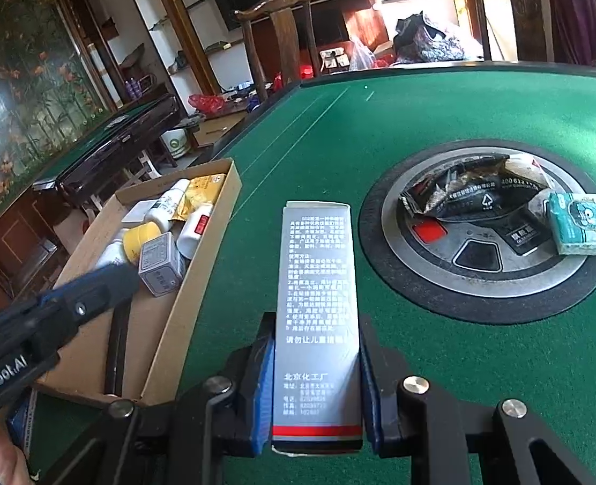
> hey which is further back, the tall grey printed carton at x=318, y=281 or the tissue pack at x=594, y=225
tissue pack
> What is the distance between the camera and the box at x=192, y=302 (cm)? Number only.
26.3
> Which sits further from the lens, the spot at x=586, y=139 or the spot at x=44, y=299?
spot at x=586, y=139
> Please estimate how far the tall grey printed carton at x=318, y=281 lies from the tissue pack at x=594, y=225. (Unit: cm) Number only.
20.8
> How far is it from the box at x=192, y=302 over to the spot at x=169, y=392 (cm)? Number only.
8.0
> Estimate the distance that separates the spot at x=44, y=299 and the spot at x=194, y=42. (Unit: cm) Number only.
302.0
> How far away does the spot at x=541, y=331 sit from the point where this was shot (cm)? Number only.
15.5
